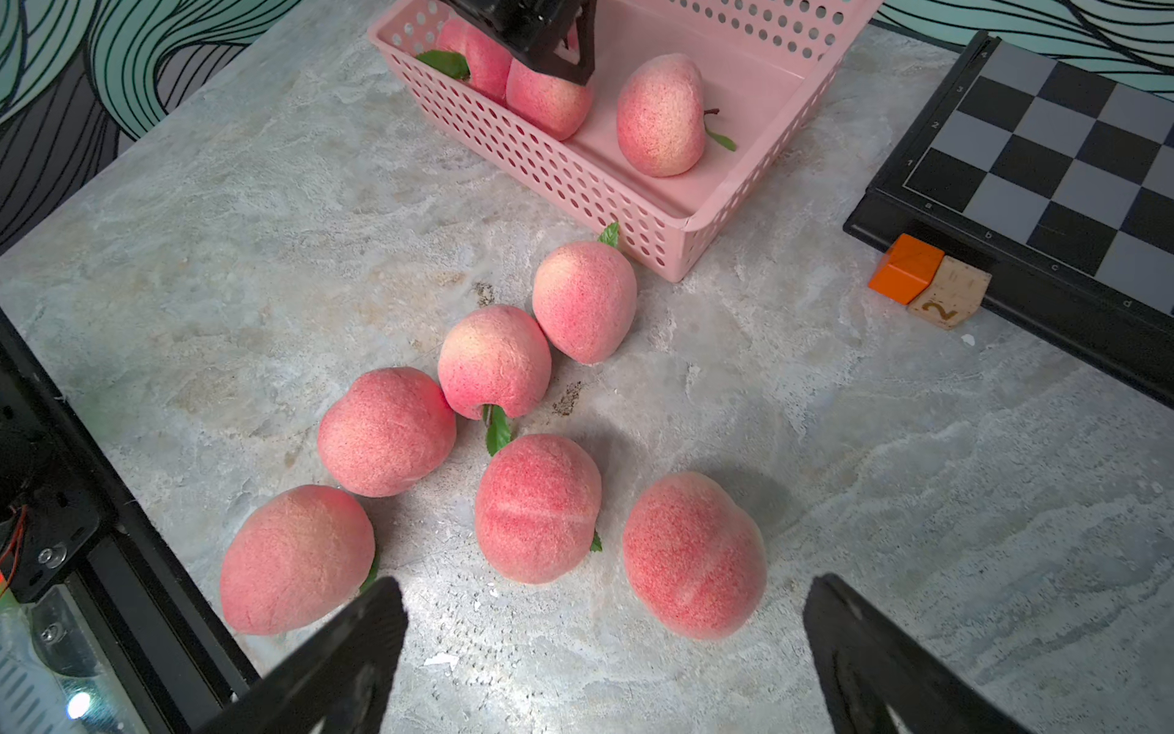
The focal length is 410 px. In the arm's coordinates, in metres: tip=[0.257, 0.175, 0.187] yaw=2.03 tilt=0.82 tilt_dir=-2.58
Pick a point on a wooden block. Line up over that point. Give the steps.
Wooden block: pixel (948, 301)
Spot straight below the gripper: (622, 558)
Offset right in the picture ≈ 0.217 m
Offset up in the picture ≈ 0.147 m
Picture right, in the arm's axes = (cos(yaw), sin(yaw)) = (cos(2.03), sin(2.03)) = (-0.443, 0.896)
Picture up, in the arm's axes = (-sin(yaw), cos(yaw)) = (-0.896, -0.443)
Move = offset right * picture right + offset up * picture up = 0.217 * (-0.443, 0.896) + 0.147 * (-0.896, -0.443) = (-0.228, 0.129) m
New position = tip + move = (0.257, 0.175) + (-0.228, 0.129) = (0.029, 0.304) m
Distance to move = sqrt((-0.228)^2 + 0.129^2) = 0.262 m
Lined up before moving (within 0.02 m)? 0.262 >= 0.02, so no
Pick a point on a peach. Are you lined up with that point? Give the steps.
Peach: pixel (694, 554)
Spot straight below the gripper: (622, 558)
Offset right in the picture ≈ 0.036 m
Offset up in the picture ≈ 0.003 m
Picture right, in the arm's axes = (cos(yaw), sin(yaw)) = (cos(2.03), sin(2.03)) = (-0.443, 0.896)
Picture up, in the arm's axes = (-sin(yaw), cos(yaw)) = (-0.896, -0.443)
Move = offset right * picture right + offset up * picture up = 0.036 * (-0.443, 0.896) + 0.003 * (-0.896, -0.443) = (-0.019, 0.031) m
New position = tip + move = (0.257, 0.175) + (-0.019, 0.031) = (0.238, 0.206) m
Distance to move = sqrt((-0.019)^2 + 0.031^2) = 0.036 m
Lined up (within 0.02 m)? 0.036 >= 0.02, so no
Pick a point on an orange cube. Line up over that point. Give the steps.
Orange cube: pixel (907, 268)
Spot straight below the gripper: (622, 558)
Offset right in the picture ≈ 0.195 m
Offset up in the picture ≈ 0.170 m
Picture right, in the arm's axes = (cos(yaw), sin(yaw)) = (cos(2.03), sin(2.03)) = (-0.443, 0.896)
Picture up, in the arm's axes = (-sin(yaw), cos(yaw)) = (-0.896, -0.443)
Move = offset right * picture right + offset up * picture up = 0.195 * (-0.443, 0.896) + 0.170 * (-0.896, -0.443) = (-0.239, 0.099) m
New position = tip + move = (0.257, 0.175) + (-0.239, 0.099) = (0.018, 0.274) m
Distance to move = sqrt((-0.239)^2 + 0.099^2) = 0.259 m
Lined up before moving (within 0.02 m)? 0.259 >= 0.02, so no
